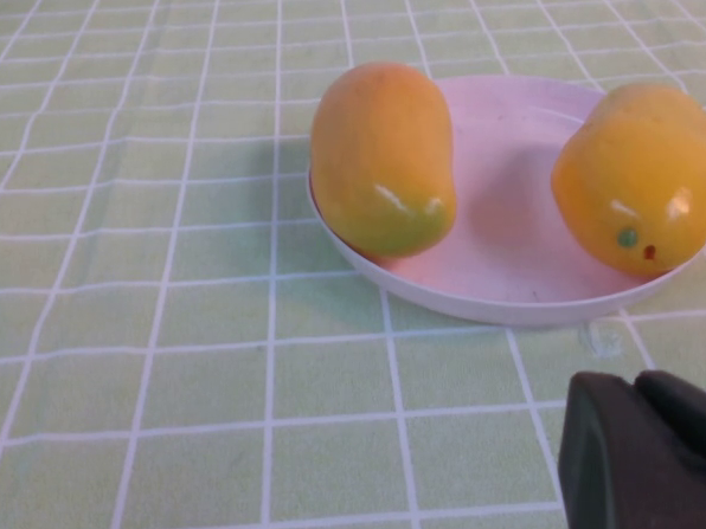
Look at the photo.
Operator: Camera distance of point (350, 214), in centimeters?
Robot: 29.2 cm.
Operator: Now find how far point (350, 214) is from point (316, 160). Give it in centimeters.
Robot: Straight line: 4.2 cm.
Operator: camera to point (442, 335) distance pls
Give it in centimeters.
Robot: 29.1 cm.
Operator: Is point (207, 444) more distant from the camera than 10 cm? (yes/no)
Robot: Yes.
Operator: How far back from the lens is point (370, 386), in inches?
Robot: It's 10.7 in away.
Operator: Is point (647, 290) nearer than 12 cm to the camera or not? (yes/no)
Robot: No.
